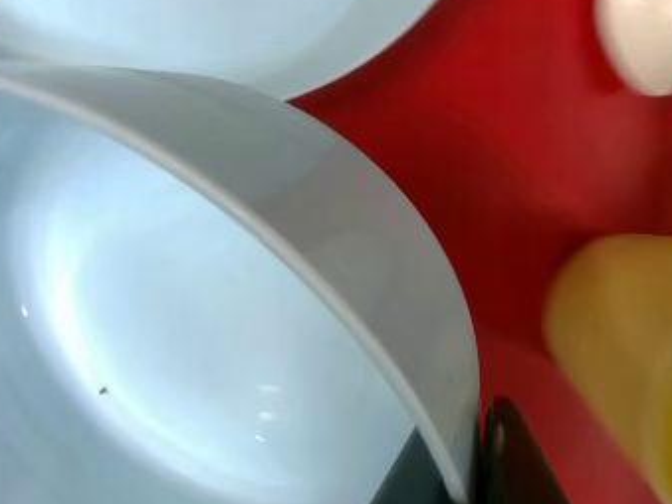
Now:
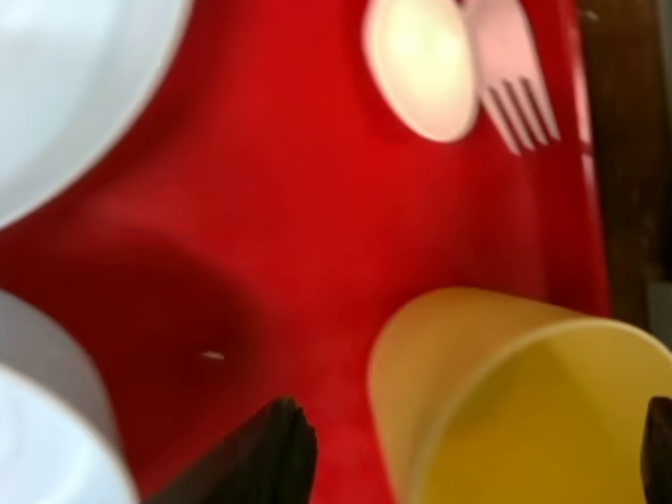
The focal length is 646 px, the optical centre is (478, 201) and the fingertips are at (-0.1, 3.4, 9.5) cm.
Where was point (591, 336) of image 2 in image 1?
out of view
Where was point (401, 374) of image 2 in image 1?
[608, 309]
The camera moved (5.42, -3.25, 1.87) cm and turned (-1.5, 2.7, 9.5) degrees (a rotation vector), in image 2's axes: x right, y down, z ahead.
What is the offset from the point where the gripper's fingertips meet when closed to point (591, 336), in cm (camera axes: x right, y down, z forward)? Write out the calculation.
Same point in image 1: out of view, so can't triangulate
Depth by eye: about 15.8 cm
Right of the camera = (x - centre x) * depth / focal length = (591 - 478) * 15.8 / 646 = 2.8 cm
Down from the camera = (y - centre y) * depth / focal length = (336 - 201) * 15.8 / 646 = 3.3 cm
From the fingertips = (right, down, depth) - fingertips = (2.8, 3.3, 15.8) - (-0.1, 3.4, 9.5) = (2.9, -0.1, 6.3) cm
Between the fingers? no
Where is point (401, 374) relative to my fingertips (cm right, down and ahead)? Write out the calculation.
Same point in image 1: (608, 309)
Lens distortion: small
With the camera's turn undone = (608, 309) rotated by (1.5, -2.7, -9.5) degrees = (591, 271)
Disparity in x = 591 - 401 = 190 px
Pixels from centre = 591 - 478 = 113 px
Depth = (focal length * move right - pixels from centre * move ahead) / disparity = (646 * 5.42 - 113 * 1.87) / 190 = (3501.32 - 211.31) / 190 = 3290.01 / 190 = 17.3 cm
Right of the camera = (x - centre x) * depth / focal length = (401 - 478) * 17.3 / 646 = -2.1 cm
Down from the camera = (y - centre y) * depth / focal length = (374 - 201) * 17.3 / 646 = 4.6 cm
From the fingertips = (right, down, depth) - fingertips = (-2.1, 4.6, 17.3) - (-0.1, 3.4, 9.5) = (-2.0, 1.2, 7.8) cm
Between the fingers? no
